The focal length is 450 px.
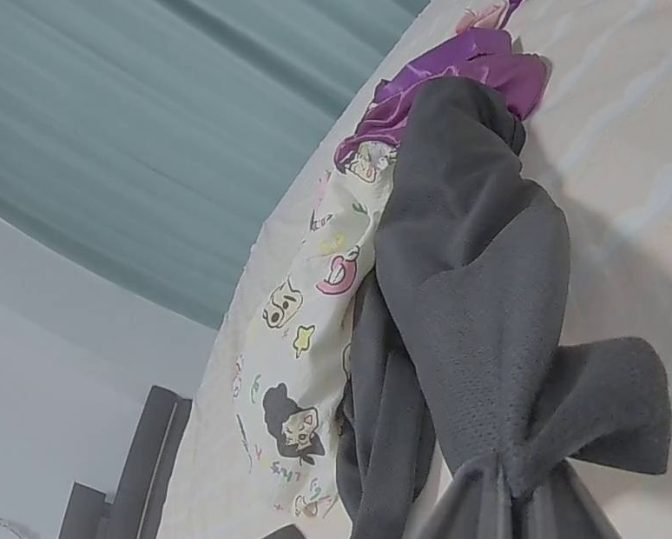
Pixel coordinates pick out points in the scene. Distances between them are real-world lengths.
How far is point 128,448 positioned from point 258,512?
2412 millimetres

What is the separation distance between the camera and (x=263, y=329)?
14.83 inches

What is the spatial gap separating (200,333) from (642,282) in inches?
113.65

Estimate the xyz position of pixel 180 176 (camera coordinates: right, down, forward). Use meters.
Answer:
(-0.720, -0.399, 2.090)

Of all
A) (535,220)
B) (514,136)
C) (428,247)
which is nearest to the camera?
(535,220)

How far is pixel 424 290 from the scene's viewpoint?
18.9 cm

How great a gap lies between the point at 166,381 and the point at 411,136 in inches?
104.21

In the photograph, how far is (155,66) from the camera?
1.719m

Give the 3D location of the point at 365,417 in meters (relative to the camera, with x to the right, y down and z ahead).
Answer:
(0.014, 0.085, 0.260)

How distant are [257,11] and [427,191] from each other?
1545 millimetres

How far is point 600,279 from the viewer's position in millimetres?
174

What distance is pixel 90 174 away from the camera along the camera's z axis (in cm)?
218.9

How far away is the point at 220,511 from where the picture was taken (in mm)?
611

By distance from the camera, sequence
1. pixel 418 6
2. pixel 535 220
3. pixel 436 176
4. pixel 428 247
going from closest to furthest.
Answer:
pixel 535 220 → pixel 428 247 → pixel 436 176 → pixel 418 6

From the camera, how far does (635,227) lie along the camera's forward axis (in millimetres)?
165

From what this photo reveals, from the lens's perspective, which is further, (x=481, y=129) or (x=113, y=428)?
(x=113, y=428)

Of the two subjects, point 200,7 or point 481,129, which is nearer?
point 481,129

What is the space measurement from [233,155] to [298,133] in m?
0.322

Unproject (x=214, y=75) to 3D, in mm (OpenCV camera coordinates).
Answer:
(-496, -716, 1696)

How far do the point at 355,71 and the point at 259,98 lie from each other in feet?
1.312

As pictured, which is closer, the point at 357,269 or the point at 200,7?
the point at 357,269

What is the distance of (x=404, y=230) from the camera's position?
24.1cm

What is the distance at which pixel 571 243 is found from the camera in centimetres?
20.1
